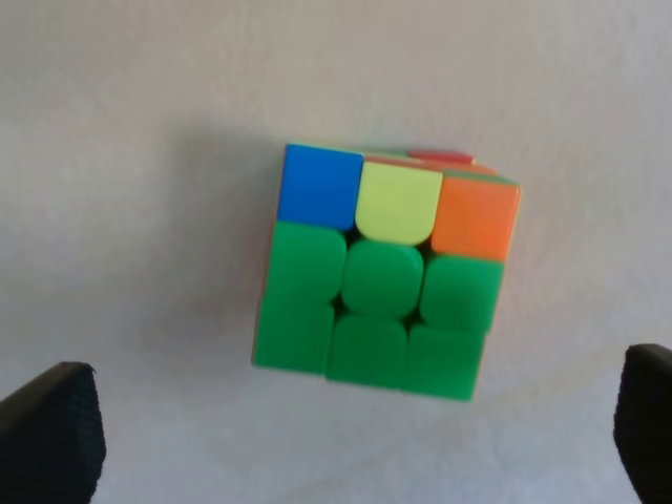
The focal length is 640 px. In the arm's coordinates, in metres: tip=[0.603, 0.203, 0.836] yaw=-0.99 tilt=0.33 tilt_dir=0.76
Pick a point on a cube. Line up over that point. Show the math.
Cube: at (383, 277)
Where the gripper would land: (361, 370)
Error right in the image: about 0.006 m
Error up in the image: about 0.021 m
Image right, in the arm's axes = (cos(yaw), sin(yaw)) = (cos(-0.99), sin(-0.99)) = (0.549, -0.836)
Image up, in the arm's axes = (-sin(yaw), cos(yaw)) = (0.836, 0.549)
Move = error right * image right + error up * image up = 0.006 * (0.549, -0.836) + 0.021 * (0.836, 0.549) = (0.021, 0.007) m
Goal = tip + move = (0.603, 0.203) + (0.021, 0.007) = (0.624, 0.210) m
Distance to move = sqrt(0.021^2 + 0.007^2) = 0.022 m
Lined up to begin with (within 0.02 m)? 0.022 >= 0.02, so no
